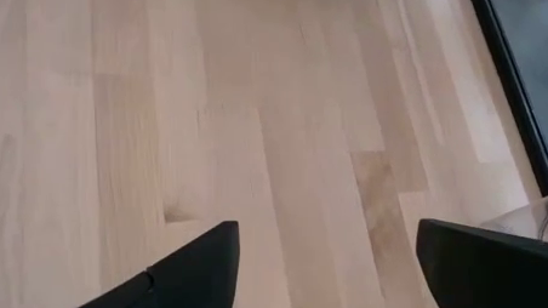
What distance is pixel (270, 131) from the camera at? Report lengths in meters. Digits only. 0.378
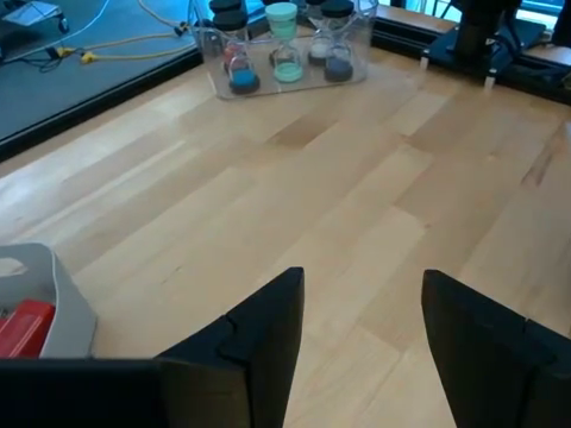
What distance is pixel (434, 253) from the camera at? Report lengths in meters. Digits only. 0.349
